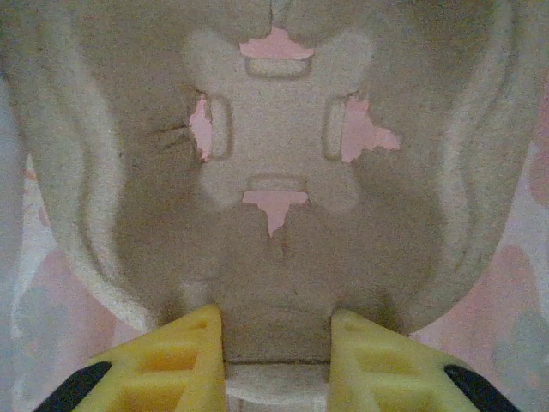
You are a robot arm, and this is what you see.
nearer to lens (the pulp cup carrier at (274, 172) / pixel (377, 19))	Pixel (377, 19)
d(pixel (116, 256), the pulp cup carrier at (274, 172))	0.06 m
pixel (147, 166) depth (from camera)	0.08 m
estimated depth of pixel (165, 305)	0.09 m
